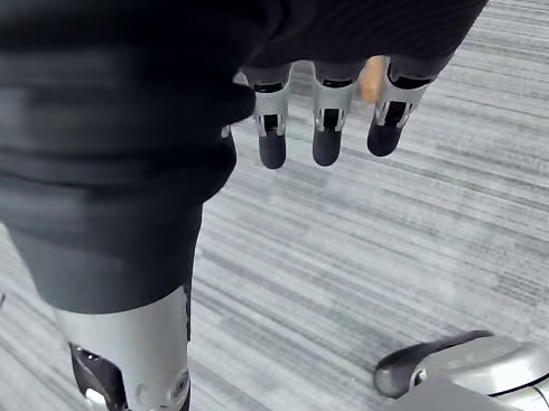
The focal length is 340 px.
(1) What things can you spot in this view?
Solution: Robot fingers, a streaky grey floor, a white and dark grey rounded part, and a bit of something orange.
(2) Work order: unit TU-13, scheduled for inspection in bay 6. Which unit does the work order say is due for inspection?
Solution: The work order lists unit TU-13.
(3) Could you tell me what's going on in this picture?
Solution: A camera on a robot looks past its dark, jointed hand toward a grey, streaky surface below. Several fingers with black tips and silvery joints hang down from the top, and a large thumb-like part fills the left side. Another rounded white and dark grey part pokes in at the lower right.
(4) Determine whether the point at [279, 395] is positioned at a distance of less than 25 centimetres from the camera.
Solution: no
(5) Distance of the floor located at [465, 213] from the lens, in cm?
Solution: approx. 58.3 centimetres
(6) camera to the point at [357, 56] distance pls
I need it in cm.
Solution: approx. 8.9 centimetres
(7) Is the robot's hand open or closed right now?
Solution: It looks open.
